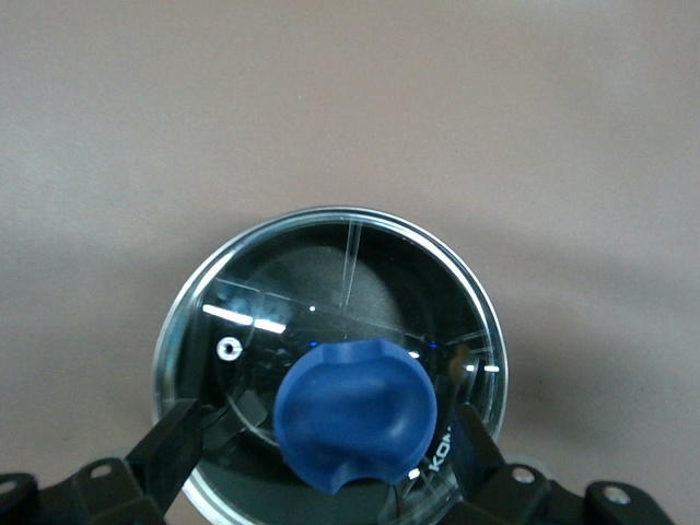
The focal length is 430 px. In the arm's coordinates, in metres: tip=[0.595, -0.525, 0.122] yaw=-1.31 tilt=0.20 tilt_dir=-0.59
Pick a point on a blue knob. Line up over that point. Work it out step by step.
Blue knob: at (356, 407)
Going straight down, the gripper lands at: (326, 427)
Offset right in the picture ≈ 0.012 m
Offset up in the picture ≈ 0.008 m
Picture right, in the arm's axes = (cos(yaw), sin(yaw)) = (cos(-1.31), sin(-1.31)) = (0.258, -0.966)
Picture up, in the arm's axes = (-sin(yaw), cos(yaw)) = (0.966, 0.258)
Move = offset right × picture right + offset up × picture up = 0.012 × (0.258, -0.966) + 0.008 × (0.966, 0.258) = (0.011, -0.010) m
New position = tip + move = (0.595, -0.525) + (0.011, -0.010) = (0.606, -0.535) m
Distance to move = √(0.011² + (-0.010)²) = 0.015 m
Lined up to begin with (within 0.02 m)? 0.015 < 0.02, so yes
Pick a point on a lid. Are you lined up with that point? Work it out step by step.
Lid: at (314, 278)
Going straight down, the gripper lands at: (326, 427)
Offset right in the picture ≈ 0.003 m
Offset up in the picture ≈ 0.060 m
Picture right, in the arm's axes = (cos(yaw), sin(yaw)) = (cos(-1.31), sin(-1.31)) = (0.258, -0.966)
Picture up, in the arm's axes = (-sin(yaw), cos(yaw)) = (0.966, 0.258)
Move = offset right × picture right + offset up × picture up = 0.003 × (0.258, -0.966) + 0.060 × (0.966, 0.258) = (0.059, 0.013) m
New position = tip + move = (0.595, -0.525) + (0.059, 0.013) = (0.654, -0.512) m
Distance to move = √(0.059² + 0.013²) = 0.060 m
Lined up (within 0.02 m)? 0.060 ≥ 0.02, so no
